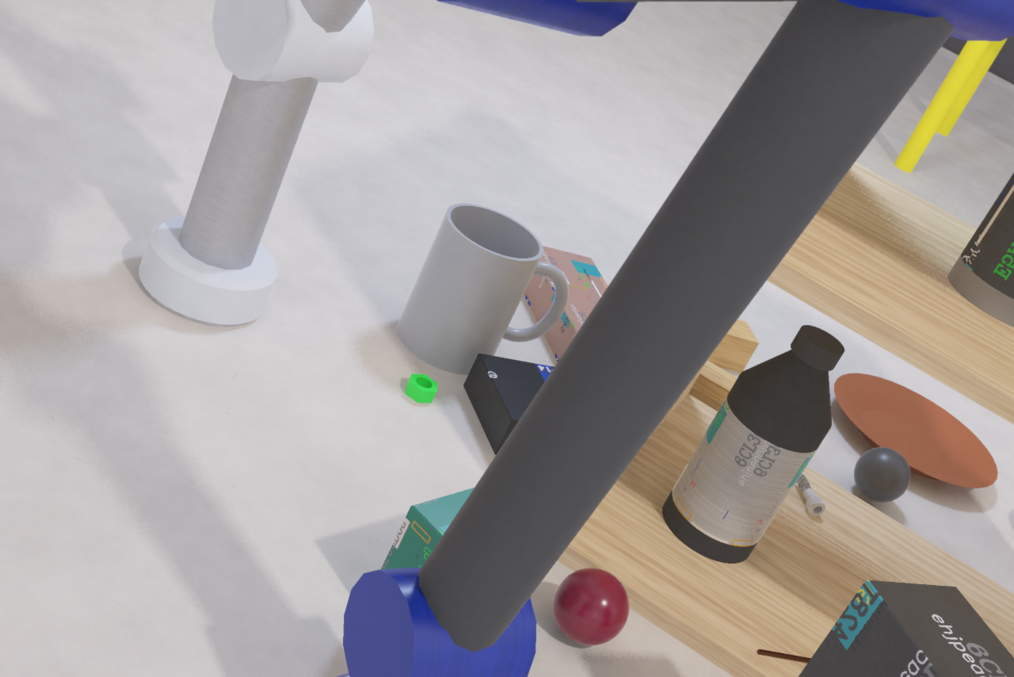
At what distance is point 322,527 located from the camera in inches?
29.58

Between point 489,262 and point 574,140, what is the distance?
613 mm

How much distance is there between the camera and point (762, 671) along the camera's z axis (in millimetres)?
783

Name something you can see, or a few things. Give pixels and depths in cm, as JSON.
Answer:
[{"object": "ball", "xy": [882, 475], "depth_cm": 102.6}, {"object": "mug", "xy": [475, 289], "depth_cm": 92.1}]

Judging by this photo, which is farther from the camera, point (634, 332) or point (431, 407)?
point (431, 407)

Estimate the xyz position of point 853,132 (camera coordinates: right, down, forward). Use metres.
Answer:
(0.104, -0.062, 0.404)

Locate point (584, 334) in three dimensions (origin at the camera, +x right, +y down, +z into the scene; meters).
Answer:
(0.027, -0.002, 0.473)

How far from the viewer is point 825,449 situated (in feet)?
3.59

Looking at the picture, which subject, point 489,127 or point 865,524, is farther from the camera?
point 489,127

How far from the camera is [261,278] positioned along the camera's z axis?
0.88 metres

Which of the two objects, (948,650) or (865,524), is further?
(865,524)

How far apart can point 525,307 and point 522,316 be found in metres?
0.02

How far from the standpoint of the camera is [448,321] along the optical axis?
0.93m

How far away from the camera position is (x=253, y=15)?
0.79m

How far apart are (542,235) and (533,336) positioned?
0.26 metres

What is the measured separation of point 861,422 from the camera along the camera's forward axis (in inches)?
45.55

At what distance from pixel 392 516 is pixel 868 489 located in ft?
1.39

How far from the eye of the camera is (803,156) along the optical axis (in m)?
0.41
